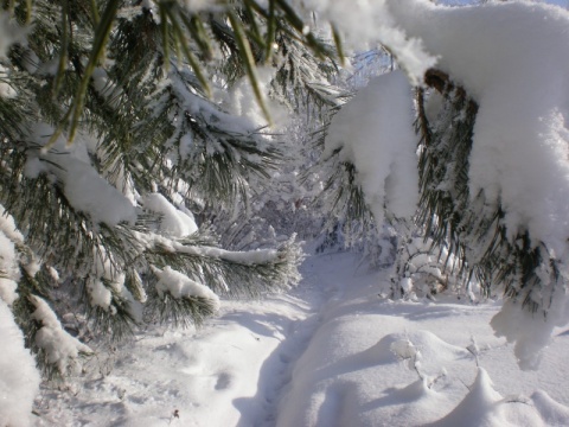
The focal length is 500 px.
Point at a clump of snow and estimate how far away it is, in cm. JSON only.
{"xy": [381, 144], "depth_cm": 100.3}
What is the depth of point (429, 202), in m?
1.12
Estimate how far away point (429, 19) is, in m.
0.99
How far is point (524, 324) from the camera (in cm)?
91.6
